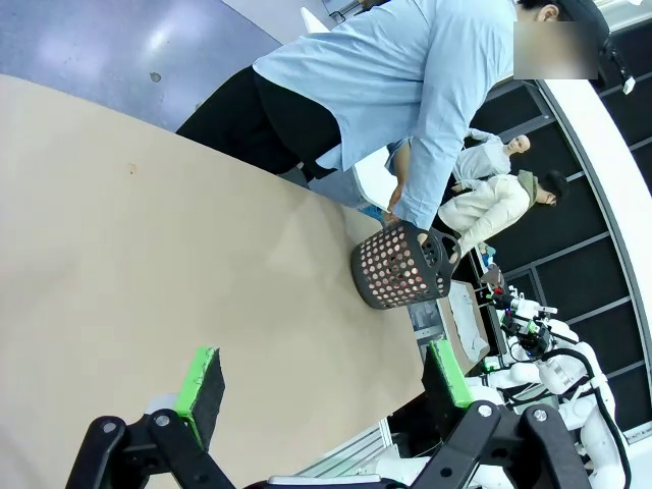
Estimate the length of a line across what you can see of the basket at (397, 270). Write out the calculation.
Physical size ≈ 20.5 cm
Opposite edges: (398, 222), (414, 303)
Apparent size = sqrt((414 - 398)^2 + (303 - 222)^2) = 83 px
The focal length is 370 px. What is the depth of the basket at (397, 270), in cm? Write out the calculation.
Distance from the camera = focal length * physical size / apparent size = 370 * 20.5 / 83 = 91.4 cm
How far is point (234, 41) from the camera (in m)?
2.644
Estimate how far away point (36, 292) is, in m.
0.317
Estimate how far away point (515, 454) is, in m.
0.093
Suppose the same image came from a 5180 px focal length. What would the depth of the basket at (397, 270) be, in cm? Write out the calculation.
Distance from the camera = focal length * physical size / apparent size = 5180 * 20.5 / 83 = 1279.4 cm
